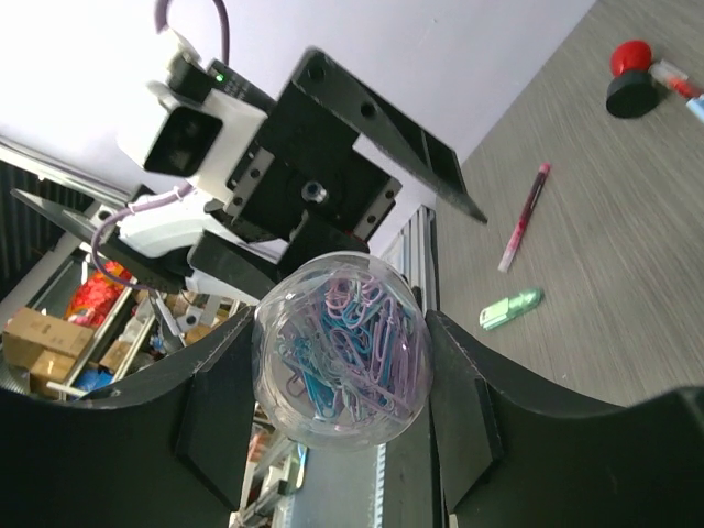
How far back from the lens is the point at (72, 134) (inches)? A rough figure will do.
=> Roughly 30 inches
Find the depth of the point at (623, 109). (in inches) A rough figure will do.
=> Roughly 16 inches
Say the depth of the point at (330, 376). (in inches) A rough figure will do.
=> Roughly 5 inches
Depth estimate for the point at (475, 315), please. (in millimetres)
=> Roughly 537 millimetres
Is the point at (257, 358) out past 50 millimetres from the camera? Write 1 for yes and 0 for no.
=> 1
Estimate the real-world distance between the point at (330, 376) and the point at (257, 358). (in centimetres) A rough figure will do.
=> Roughly 2 centimetres
